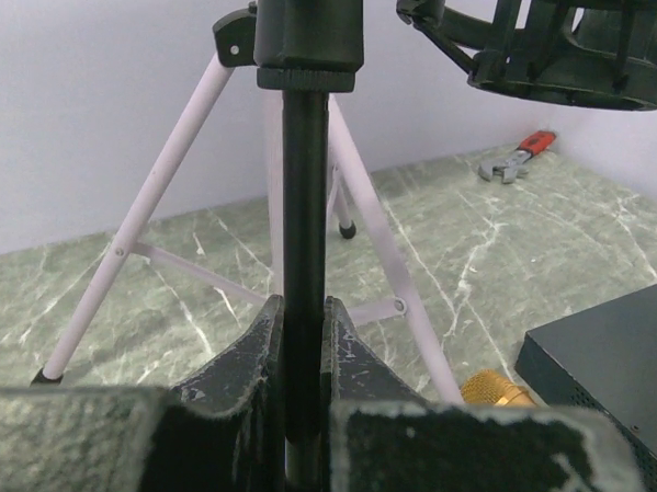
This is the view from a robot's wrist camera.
What's the range from the camera to pixel 133,33? Answer: Pixel 133,33 sits about 0.50m away.
How far back is pixel 153,127 relative to pixel 571,349, as seen by the camera? Answer: Pixel 153,127 is farther by 0.18m.
Tell me the distance from the viewpoint to pixel 168,19. Answer: Depth: 0.51m.
What's the length of the vector from pixel 498,431 to pixel 236,309? Answer: I'd say 0.45m.
Which one is closer to the lens, pixel 498,431 or pixel 236,309, in this image? Answer: The closer one is pixel 498,431.
More than 0.038m between the camera and pixel 332,366? Answer: yes
how far is pixel 332,366 from pixel 153,127 in real life Answer: About 0.53m.
